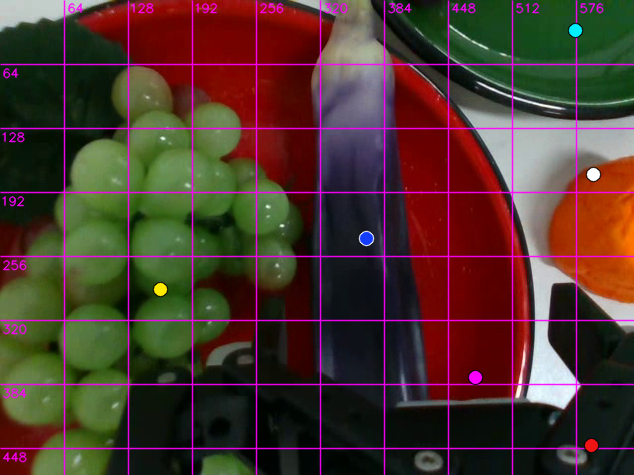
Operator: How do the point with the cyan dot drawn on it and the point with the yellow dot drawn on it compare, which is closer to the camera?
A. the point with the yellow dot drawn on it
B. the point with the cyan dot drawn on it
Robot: A. the point with the yellow dot drawn on it
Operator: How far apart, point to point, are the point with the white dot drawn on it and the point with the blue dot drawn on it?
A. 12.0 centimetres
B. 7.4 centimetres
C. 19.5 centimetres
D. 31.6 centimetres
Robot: A. 12.0 centimetres
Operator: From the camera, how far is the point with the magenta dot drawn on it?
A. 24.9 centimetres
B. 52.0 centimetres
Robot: A. 24.9 centimetres
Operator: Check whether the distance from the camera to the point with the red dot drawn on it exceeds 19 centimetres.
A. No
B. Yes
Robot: A. No
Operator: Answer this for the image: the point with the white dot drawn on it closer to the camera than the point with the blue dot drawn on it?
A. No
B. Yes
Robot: A. No
